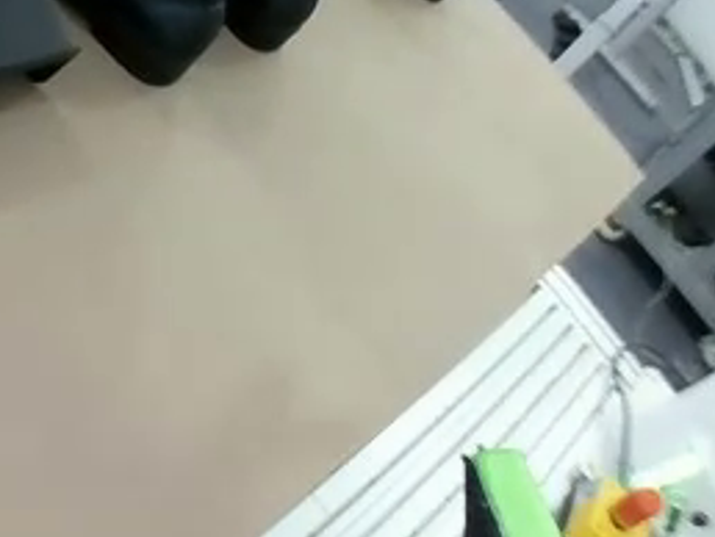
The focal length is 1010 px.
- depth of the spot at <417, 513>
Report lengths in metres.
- about 0.885m
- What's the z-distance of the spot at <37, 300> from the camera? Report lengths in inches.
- about 23.7in
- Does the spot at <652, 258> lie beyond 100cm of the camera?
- yep
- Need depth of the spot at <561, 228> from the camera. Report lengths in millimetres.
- about 1011mm
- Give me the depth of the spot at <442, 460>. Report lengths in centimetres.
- about 93.7cm
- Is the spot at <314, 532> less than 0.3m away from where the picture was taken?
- nope
